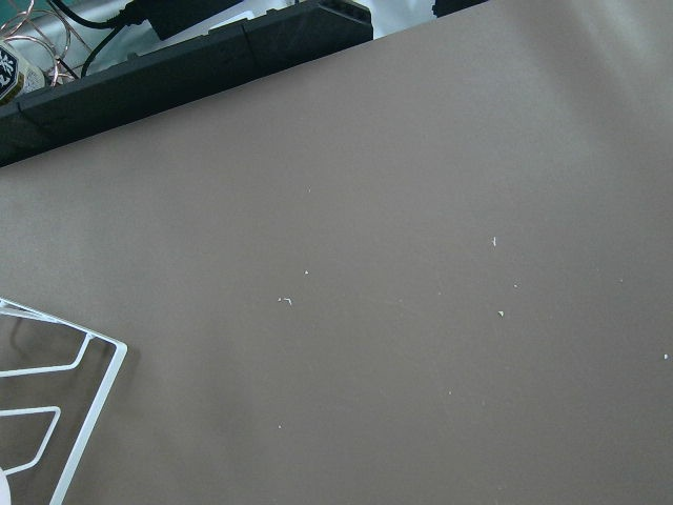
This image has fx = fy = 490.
The surface at 165,168 lies at roughly 0.41 metres from the camera.
The surface at 146,469 lies at roughly 0.35 metres from the camera.
The surface at 433,336 lies at roughly 0.36 metres from the camera.
The surface at 162,38 lies at roughly 0.55 metres from the camera.
The surface at 427,194 lies at roughly 0.39 metres from the camera.
